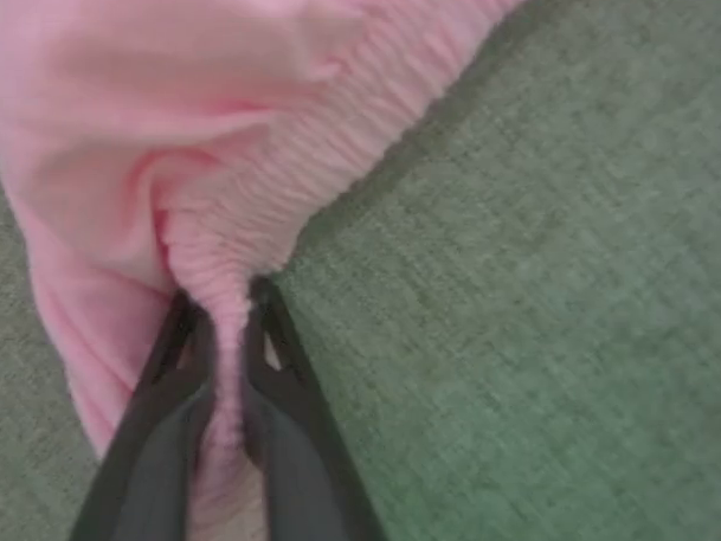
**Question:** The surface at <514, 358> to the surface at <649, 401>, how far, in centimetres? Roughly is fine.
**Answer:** Just about 2 centimetres.

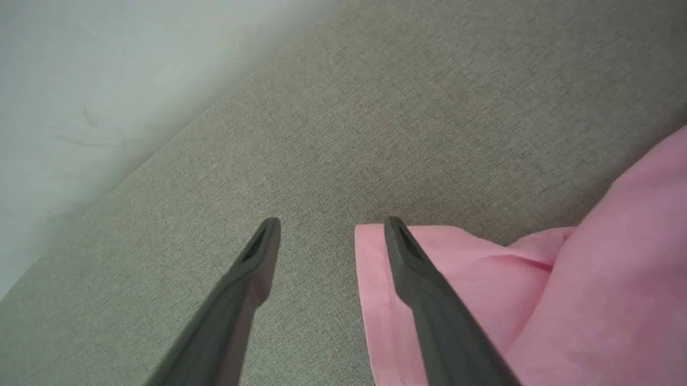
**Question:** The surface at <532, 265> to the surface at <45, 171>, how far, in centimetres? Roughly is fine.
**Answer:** Just about 56 centimetres.

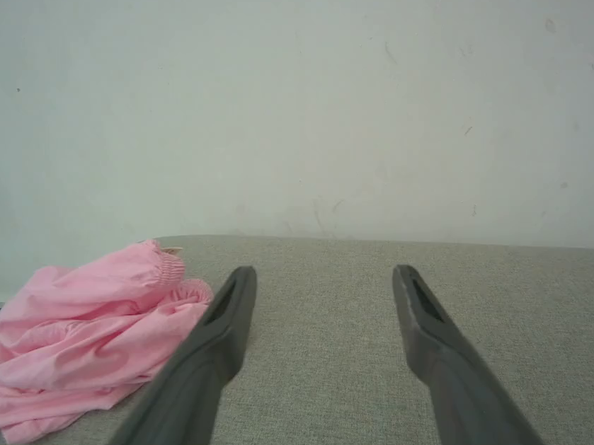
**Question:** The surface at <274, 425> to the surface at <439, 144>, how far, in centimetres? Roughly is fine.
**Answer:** Just about 44 centimetres.

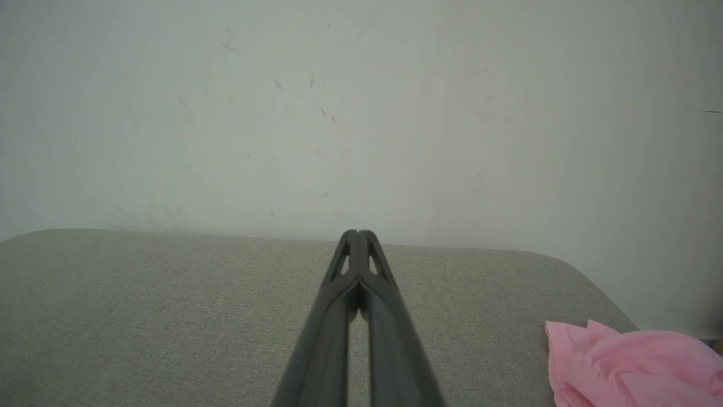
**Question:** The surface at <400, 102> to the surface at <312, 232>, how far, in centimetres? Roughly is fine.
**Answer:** Just about 34 centimetres.

